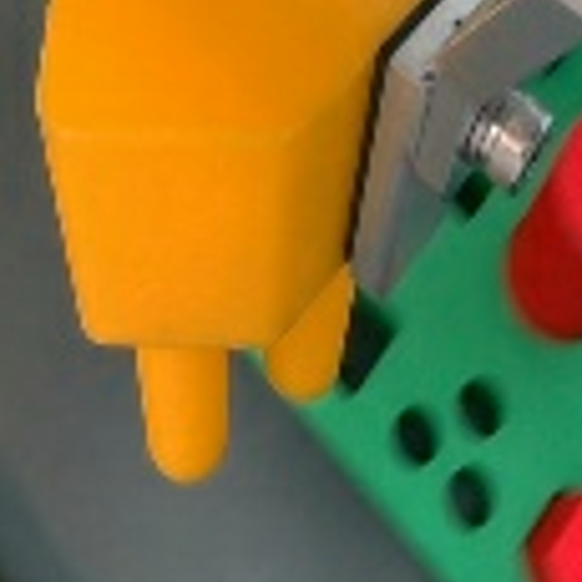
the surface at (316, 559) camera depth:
16.7 inches
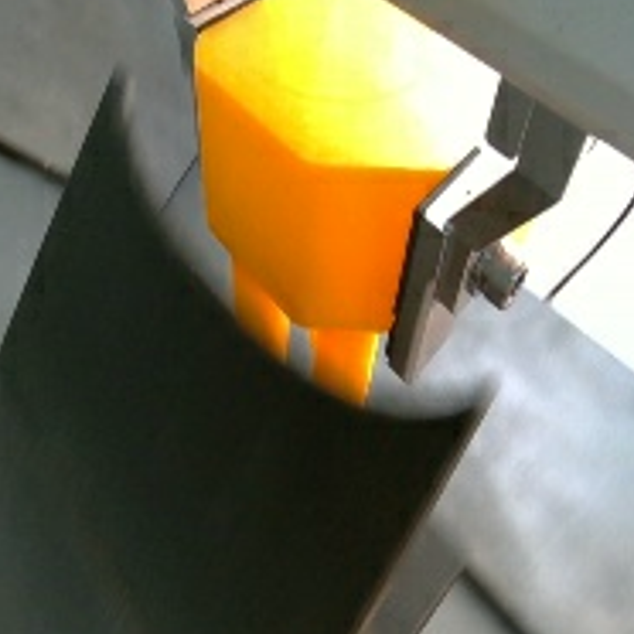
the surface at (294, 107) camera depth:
6.3 inches
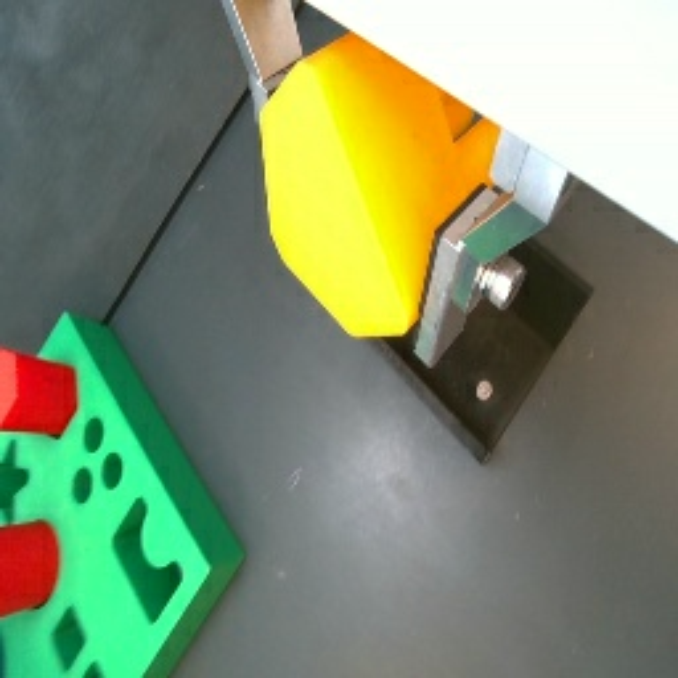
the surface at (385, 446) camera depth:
12.3 inches
